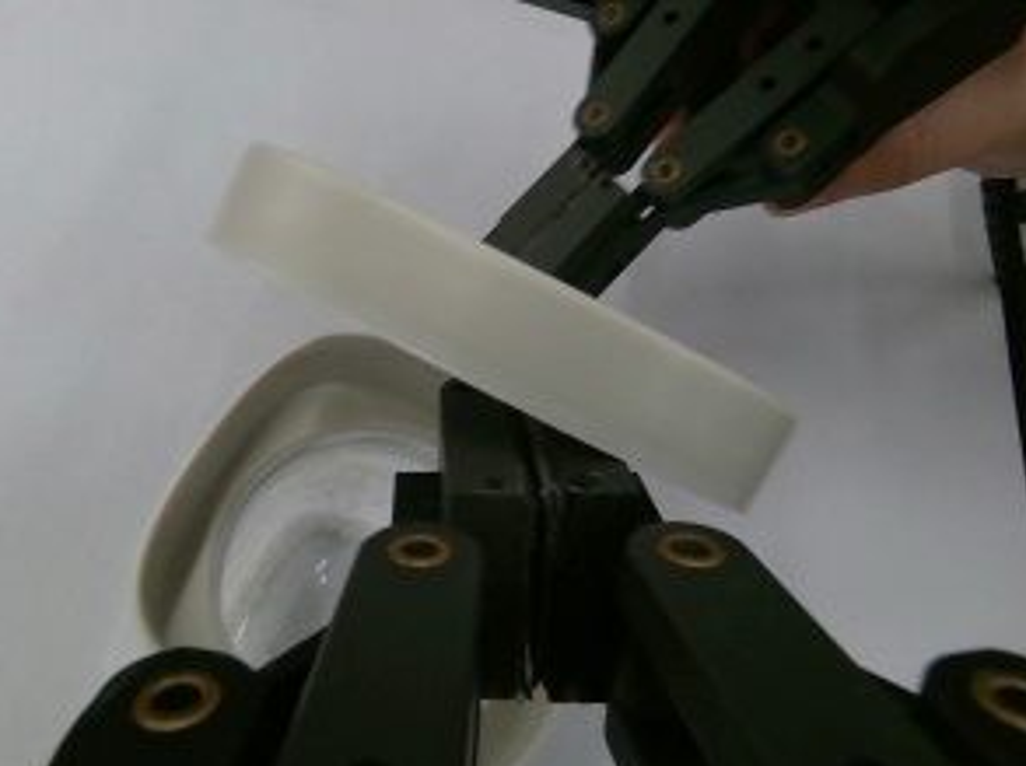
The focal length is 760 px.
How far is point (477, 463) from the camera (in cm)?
9.5
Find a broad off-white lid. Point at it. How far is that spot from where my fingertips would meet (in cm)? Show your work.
Where the fingertips would meet: at (498, 433), depth ≈ 11.2 cm
Broad off-white lid: at (495, 323), depth ≈ 9.0 cm
Forward = object depth - fingertip depth = 9.0 - 11.2 = -2.2 cm
Right of the fingertips ≈ -0.2 cm
Down from the fingertips ≈ -1.3 cm
Distance = √(forward² + right² + down²) = √((-2.2)² + (-0.2)² + (-1.3)²) = 2.6 cm
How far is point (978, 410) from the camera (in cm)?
29.4
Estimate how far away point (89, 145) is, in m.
0.283
